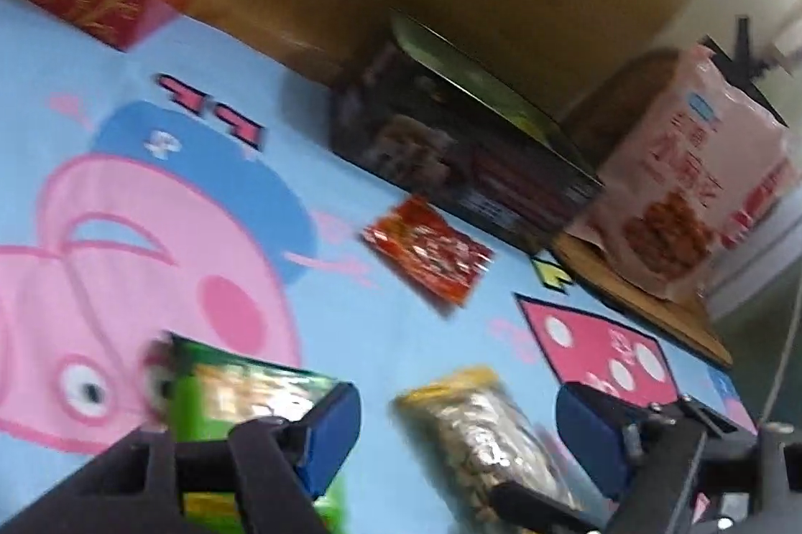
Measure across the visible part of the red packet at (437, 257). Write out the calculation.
Physical span ≈ 7.0 cm
Endpoints: (385, 215), (474, 286)
Apparent span = √((474 − 385)² + (286 − 215)²) = 114 px
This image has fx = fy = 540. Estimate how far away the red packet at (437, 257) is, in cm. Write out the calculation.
Distance from the camera = focal length × physical span ÷ apparent span = 540 × 7.0 ÷ 114 = 33.2 cm
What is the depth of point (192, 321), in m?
0.186
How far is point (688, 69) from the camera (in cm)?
45.6
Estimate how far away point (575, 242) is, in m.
0.511
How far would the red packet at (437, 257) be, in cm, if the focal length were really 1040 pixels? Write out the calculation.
Distance from the camera = focal length × physical span ÷ apparent span = 1040 × 7.0 ÷ 114 = 63.9 cm
